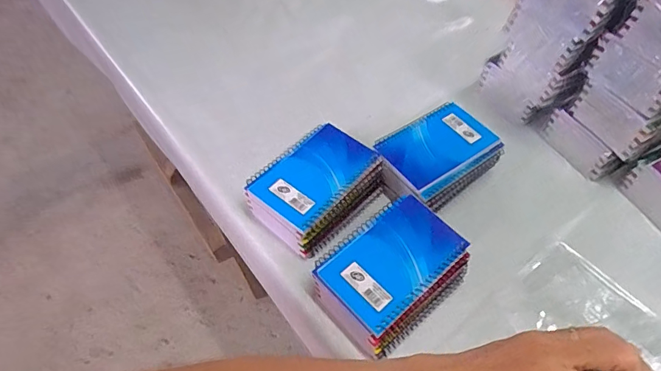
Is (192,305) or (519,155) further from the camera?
(192,305)

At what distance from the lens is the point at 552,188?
51.2 centimetres

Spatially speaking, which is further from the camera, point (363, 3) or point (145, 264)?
point (145, 264)

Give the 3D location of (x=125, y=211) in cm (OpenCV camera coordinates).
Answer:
(-63.0, 8.0, 138.1)

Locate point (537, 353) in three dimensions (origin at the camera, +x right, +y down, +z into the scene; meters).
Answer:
(0.135, 0.109, 0.273)

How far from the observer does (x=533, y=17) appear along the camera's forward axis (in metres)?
0.46

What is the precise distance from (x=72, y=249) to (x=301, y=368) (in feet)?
3.95

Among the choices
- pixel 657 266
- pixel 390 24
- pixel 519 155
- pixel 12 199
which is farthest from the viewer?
pixel 12 199

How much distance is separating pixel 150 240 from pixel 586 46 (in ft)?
4.10

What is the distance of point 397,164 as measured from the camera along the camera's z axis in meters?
0.47

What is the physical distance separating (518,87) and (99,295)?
1.19m

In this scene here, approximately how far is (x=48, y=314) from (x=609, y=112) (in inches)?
52.74

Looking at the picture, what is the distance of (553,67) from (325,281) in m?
0.35

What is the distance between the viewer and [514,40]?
0.51m

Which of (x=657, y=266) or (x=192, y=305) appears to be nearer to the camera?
(x=657, y=266)

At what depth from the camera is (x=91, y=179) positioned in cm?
142.7

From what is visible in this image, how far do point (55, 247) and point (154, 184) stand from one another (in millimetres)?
314

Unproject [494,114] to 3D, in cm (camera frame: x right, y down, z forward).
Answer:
(23.1, -10.0, 59.1)

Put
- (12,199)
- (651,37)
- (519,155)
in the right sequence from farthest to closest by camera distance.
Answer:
(12,199)
(519,155)
(651,37)

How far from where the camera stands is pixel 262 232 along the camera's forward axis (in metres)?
0.49

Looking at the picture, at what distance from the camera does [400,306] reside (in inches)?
15.06

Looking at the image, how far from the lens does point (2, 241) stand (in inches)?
50.67

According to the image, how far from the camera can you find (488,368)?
0.29 meters
